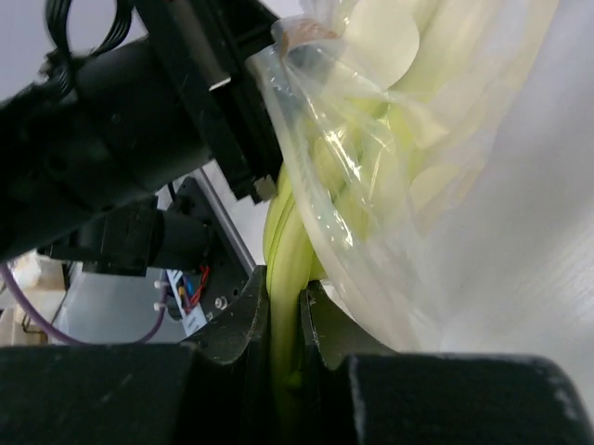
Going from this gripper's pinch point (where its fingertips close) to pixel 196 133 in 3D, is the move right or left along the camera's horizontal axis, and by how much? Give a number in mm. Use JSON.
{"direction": "left", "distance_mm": 36}

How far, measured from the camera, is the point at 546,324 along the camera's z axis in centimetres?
18.7

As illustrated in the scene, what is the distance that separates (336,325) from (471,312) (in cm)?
15.9

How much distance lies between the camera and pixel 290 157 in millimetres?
119

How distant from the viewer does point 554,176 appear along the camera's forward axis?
0.639 ft

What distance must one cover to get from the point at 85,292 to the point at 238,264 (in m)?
0.464

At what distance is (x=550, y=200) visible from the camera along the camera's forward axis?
19.4 cm

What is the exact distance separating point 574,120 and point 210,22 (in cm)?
19.2

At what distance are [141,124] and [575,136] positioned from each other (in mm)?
214

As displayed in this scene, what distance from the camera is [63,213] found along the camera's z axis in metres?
0.143

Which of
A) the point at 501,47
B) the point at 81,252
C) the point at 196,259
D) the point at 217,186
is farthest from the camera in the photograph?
the point at 217,186

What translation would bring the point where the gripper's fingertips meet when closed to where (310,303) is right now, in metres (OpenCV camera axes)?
(0.008, 0.002, -0.046)

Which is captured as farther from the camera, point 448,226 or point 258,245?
point 258,245

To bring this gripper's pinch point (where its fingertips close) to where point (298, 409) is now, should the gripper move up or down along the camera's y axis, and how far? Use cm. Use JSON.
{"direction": "down", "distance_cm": 2.6}

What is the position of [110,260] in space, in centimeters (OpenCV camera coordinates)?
(-16.0, 3.0, 31.0)

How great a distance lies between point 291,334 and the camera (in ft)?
0.335

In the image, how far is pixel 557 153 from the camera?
196 mm

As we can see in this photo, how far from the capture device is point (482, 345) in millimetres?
206

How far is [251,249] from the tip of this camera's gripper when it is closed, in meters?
0.224

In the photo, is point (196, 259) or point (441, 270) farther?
point (196, 259)

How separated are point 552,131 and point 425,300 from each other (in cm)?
12.2

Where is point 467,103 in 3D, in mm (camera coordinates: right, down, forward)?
(108, -78, 229)

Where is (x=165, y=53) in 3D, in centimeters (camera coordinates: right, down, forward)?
(-4.3, -5.7, 11.9)

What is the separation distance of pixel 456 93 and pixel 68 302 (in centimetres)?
79.9

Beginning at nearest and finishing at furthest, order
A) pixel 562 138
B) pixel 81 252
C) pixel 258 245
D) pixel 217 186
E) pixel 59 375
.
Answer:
pixel 59 375 → pixel 562 138 → pixel 81 252 → pixel 258 245 → pixel 217 186

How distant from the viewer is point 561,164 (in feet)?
0.636
